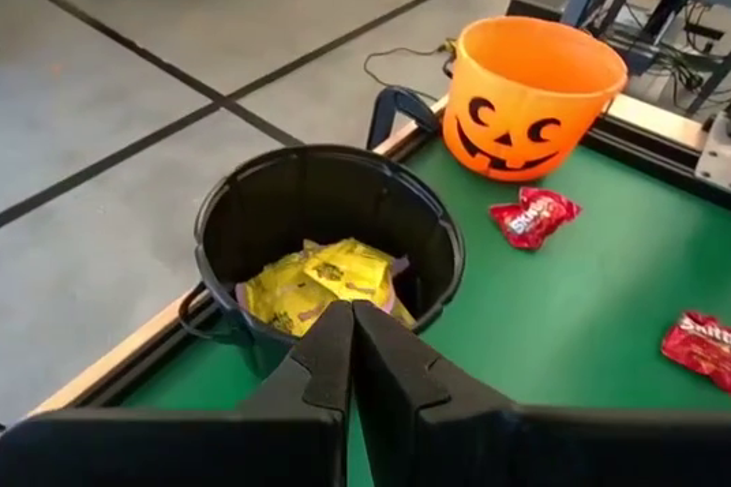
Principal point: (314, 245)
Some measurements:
Q1. Roughly where is the glossy red candy packet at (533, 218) relative to the camera, in inches? Use x right, y down, z forward for the axes and give x, y, z.
A1. 9.1, -1.1, 18.1

